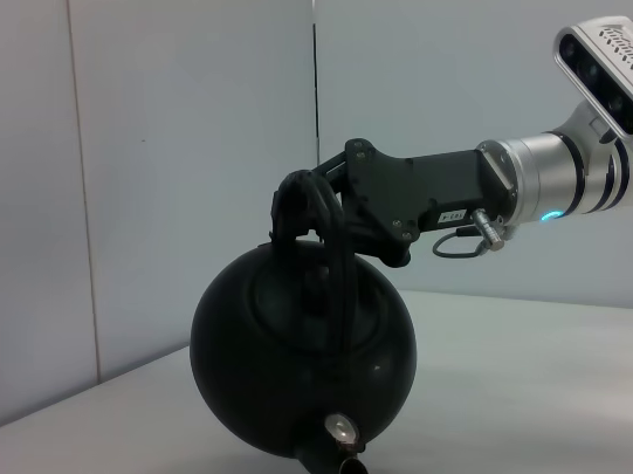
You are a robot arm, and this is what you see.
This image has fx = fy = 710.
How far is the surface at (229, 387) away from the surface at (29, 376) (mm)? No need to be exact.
303mm

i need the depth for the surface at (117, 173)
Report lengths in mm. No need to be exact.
657mm

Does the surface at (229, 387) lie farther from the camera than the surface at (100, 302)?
Nope

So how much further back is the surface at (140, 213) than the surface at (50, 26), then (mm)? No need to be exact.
97mm

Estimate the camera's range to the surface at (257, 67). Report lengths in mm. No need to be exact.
848mm

